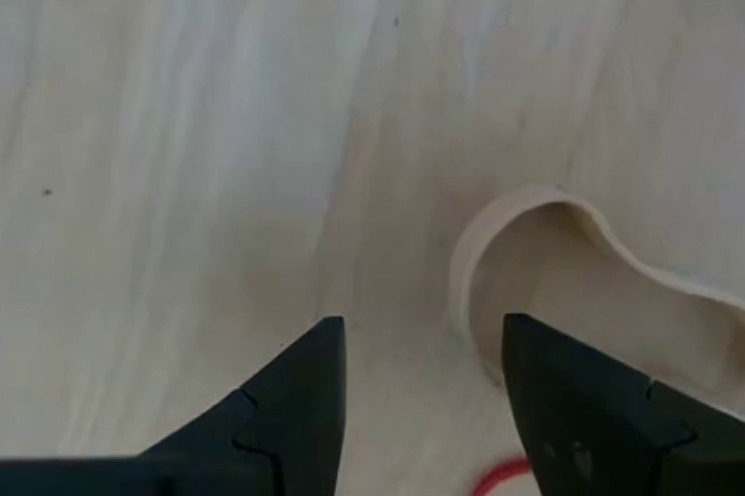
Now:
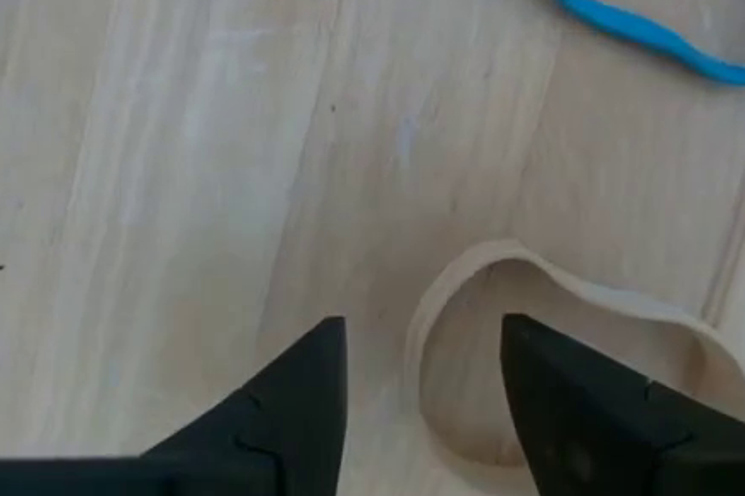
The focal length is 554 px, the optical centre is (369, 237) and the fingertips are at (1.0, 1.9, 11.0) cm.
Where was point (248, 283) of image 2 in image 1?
[302, 211]
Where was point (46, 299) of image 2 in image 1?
[95, 226]
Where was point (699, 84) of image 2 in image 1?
out of view
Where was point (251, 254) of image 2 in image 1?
[306, 178]
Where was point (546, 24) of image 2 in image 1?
out of view
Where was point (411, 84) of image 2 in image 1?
out of view
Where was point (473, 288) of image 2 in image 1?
[524, 224]
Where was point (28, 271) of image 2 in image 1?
[75, 196]
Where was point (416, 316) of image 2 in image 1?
[457, 254]
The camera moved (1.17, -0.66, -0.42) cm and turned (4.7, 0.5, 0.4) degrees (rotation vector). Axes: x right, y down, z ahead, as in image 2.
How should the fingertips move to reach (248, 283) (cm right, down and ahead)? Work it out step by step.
Match in image 1: (302, 211)
Lens distortion: small
With the camera's turn undone = (302, 211) rotated by (-4.7, -0.5, -0.4) degrees = (297, 257)
Disparity in x = 297 − 248 = 49 px
Pixels from centre = 297 − 369 = -72 px
Depth = (focal length × move right − pixels from centre × move ahead) ÷ disparity = (554 × 1.17 − (-72) × (-0.42)) ÷ 49 = (648.18 − 30.24) ÷ 49 = 617.94 ÷ 49 = 12.6 cm
Right of the camera = (x − centre x) × depth ÷ focal length = (248 − 369) × 12.6 ÷ 554 = -2.8 cm
Down from the camera = (y − centre y) × depth ÷ focal length = (283 − 237) × 12.6 ÷ 554 = 1.0 cm
Offset = (right, down, depth) − fingertips = (-2.8, 1.0, 12.6) − (1.0, 1.9, 11.0) = (-3.8, -0.9, 1.6) cm
Would closing now pinch that exact spot? no
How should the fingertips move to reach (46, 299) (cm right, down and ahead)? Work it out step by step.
Match in image 1: (95, 226)
Lens distortion: small
With the camera's turn undone = (95, 226) rotated by (-4.7, -0.5, -0.4) degrees = (89, 273)
Disparity in x = 89 − 46 = 43 px
Pixels from centre = 89 − 369 = -280 px
Depth = (focal length × move right − pixels from centre × move ahead) ÷ disparity = (554 × 1.17 − (-280) × (-0.42)) ÷ 43 = (648.18 − 117.6) ÷ 43 = 530.58 ÷ 43 = 12.3 cm
Right of the camera = (x − centre x) × depth ÷ focal length = (46 − 369) × 12.3 ÷ 554 = -7.2 cm
Down from the camera = (y − centre y) × depth ÷ focal length = (299 − 237) × 12.3 ÷ 554 = 1.4 cm
Offset = (right, down, depth) − fingertips = (-7.2, 1.4, 12.3) − (1.0, 1.9, 11.0) = (-8.2, -0.5, 1.3) cm
Would closing now pinch that exact spot? no
